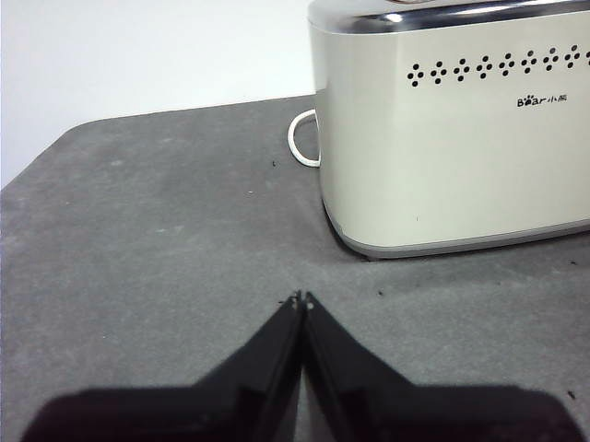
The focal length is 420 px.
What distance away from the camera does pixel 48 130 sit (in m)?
0.747

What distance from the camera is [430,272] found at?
1.036 ft

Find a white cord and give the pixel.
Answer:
[291,140]

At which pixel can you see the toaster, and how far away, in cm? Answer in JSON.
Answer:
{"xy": [461, 129], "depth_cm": 26.1}

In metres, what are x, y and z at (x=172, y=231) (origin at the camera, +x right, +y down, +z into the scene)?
(-0.124, 0.010, 0.402)

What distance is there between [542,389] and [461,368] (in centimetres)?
4.2

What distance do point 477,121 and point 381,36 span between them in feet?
0.265

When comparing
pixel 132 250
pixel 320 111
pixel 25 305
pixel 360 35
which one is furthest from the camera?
pixel 132 250

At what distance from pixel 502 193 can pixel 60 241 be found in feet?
1.287

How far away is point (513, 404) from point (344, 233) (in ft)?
0.892

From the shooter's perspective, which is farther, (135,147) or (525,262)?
(135,147)

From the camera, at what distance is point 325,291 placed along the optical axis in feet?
1.017

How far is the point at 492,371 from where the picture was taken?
0.790 ft

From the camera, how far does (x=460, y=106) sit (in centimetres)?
25.3

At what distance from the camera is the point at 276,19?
2.260ft

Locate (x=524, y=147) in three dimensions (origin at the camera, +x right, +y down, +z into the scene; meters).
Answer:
(0.144, -0.048, 0.272)

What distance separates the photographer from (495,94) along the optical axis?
250 mm

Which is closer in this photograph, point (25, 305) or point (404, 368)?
point (404, 368)

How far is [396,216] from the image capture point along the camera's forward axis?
0.969 feet
